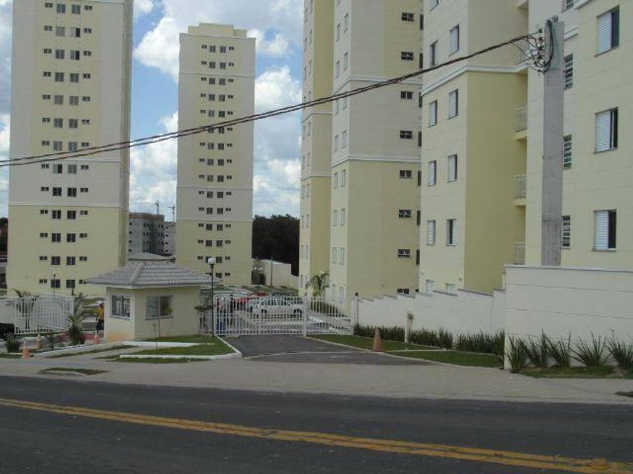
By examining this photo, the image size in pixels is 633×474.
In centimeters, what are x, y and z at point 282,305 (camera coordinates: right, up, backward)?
(-147, -299, -3086)

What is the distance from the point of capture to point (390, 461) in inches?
285

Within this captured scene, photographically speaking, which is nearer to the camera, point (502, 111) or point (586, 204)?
point (586, 204)

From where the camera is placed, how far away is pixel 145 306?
26672 mm

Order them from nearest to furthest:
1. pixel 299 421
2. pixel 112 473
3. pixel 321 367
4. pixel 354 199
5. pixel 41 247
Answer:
1. pixel 112 473
2. pixel 299 421
3. pixel 321 367
4. pixel 354 199
5. pixel 41 247

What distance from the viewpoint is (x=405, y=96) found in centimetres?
4878

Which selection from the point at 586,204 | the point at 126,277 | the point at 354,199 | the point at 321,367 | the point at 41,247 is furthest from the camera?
the point at 41,247

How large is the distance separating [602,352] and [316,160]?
50.3 meters

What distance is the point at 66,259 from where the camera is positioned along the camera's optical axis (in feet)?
254

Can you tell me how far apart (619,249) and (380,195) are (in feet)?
94.9

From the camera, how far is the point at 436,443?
795 centimetres

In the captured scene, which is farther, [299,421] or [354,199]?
[354,199]

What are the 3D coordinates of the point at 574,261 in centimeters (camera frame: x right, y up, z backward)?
(805, -75, -2219)

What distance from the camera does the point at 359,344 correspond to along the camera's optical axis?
25453mm

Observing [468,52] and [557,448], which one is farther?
[468,52]

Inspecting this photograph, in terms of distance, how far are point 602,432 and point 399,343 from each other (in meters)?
18.4

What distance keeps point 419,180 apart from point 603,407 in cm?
3934

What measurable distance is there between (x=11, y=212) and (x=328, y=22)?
1619 inches

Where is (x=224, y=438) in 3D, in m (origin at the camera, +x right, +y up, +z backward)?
(-1.11, -2.43, -8.59)

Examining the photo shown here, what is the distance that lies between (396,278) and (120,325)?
86.1 ft

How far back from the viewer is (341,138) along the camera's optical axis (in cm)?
5028

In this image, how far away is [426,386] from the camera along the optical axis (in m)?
12.7

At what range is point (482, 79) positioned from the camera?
98.9 feet
